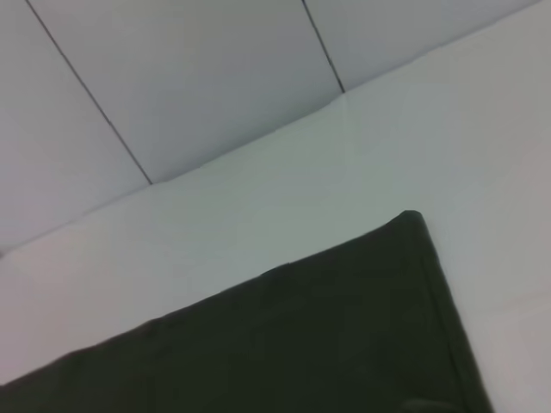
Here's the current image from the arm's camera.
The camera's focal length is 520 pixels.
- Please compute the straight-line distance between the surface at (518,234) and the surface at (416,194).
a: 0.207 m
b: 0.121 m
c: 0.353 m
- b
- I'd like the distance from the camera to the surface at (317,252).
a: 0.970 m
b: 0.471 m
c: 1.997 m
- b
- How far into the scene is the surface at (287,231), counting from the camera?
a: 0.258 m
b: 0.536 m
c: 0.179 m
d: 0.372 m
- b
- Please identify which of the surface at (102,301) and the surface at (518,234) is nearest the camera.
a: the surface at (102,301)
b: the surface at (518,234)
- b
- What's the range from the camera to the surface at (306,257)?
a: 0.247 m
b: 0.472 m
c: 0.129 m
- b
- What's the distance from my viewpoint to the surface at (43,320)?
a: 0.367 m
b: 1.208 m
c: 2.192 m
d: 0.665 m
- d
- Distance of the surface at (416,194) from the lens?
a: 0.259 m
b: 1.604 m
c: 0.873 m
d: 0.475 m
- d
